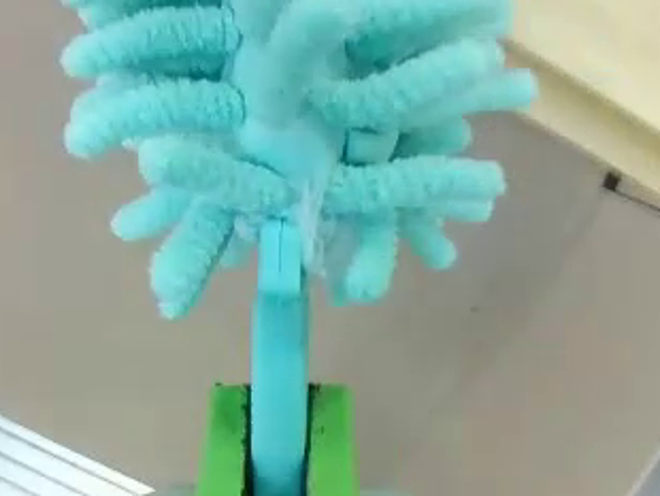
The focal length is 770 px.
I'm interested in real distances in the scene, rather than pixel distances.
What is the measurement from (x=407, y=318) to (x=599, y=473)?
0.756ft

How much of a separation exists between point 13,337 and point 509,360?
1.305ft

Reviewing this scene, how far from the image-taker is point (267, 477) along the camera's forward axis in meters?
0.12

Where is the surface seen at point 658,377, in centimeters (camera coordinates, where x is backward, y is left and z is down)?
(-60.5, -27.9, 10.8)

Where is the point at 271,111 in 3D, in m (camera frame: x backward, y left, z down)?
(-0.108, 0.008, -0.019)

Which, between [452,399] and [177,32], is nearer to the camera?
[177,32]

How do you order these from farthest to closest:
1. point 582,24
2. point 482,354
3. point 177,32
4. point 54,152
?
point 482,354 → point 54,152 → point 582,24 → point 177,32

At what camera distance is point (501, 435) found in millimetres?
613

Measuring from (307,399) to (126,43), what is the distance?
0.07 metres

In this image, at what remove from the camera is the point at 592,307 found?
588mm

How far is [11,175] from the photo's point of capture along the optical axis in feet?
1.80

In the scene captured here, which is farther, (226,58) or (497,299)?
(497,299)

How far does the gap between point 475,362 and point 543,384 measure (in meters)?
0.06

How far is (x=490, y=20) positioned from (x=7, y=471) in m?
0.80

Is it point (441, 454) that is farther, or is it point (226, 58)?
point (441, 454)

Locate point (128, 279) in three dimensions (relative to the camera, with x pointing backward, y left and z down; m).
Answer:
(-0.572, 0.153, 0.024)

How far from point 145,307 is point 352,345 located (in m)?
0.16

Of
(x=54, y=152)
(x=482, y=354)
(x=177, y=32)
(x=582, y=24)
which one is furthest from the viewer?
(x=482, y=354)

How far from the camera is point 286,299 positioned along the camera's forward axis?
122mm

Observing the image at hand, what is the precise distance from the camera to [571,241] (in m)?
0.57

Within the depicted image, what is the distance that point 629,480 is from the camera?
0.63 m

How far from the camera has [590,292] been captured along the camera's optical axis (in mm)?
586

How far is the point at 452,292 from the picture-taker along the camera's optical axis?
0.58 m
